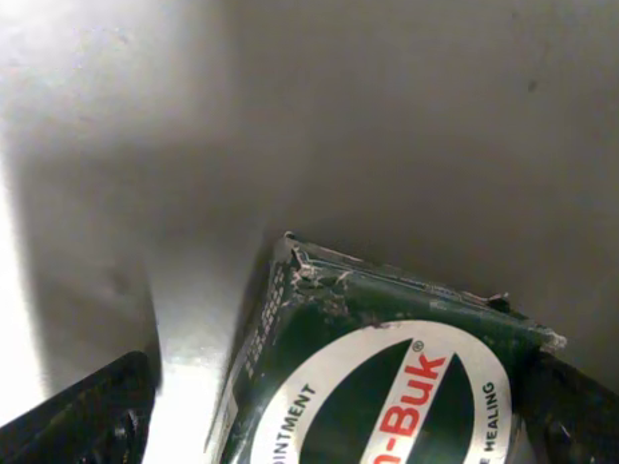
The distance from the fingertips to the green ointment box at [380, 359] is 2.0 cm.
